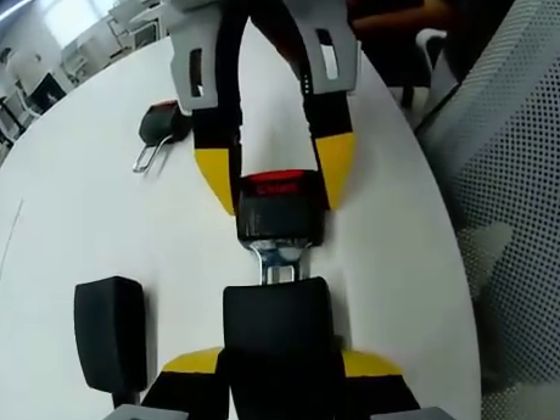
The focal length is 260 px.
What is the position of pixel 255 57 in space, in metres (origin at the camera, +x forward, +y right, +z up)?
(0.283, -0.031, 0.192)

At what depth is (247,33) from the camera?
343mm

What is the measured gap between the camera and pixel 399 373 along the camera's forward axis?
69 millimetres

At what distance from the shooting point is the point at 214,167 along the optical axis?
5.68 inches

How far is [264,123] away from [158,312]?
166mm

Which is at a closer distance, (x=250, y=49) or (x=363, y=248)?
(x=363, y=248)

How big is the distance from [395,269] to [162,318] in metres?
0.14

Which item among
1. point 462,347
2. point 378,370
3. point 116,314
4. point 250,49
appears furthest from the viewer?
point 250,49

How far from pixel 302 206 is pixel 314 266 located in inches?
1.36

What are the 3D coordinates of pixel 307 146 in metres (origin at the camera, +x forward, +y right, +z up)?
(0.188, 0.020, 0.047)

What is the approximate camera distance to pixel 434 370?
0.325 feet

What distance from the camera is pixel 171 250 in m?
0.16

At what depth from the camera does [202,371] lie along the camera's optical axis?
75 millimetres

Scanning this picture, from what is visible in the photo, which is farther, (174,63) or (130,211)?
(130,211)

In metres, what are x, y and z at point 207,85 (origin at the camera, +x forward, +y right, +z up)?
(0.126, -0.039, 0.069)

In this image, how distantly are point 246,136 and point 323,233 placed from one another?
107 millimetres

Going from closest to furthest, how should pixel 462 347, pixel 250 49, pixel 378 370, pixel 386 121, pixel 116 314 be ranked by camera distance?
pixel 378 370, pixel 462 347, pixel 116 314, pixel 386 121, pixel 250 49

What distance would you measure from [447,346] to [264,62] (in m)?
0.32

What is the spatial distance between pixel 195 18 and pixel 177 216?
0.437ft

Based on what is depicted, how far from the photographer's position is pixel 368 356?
85 millimetres

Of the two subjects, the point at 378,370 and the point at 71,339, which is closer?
the point at 378,370

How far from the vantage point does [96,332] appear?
0.376ft

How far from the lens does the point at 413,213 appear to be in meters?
0.15
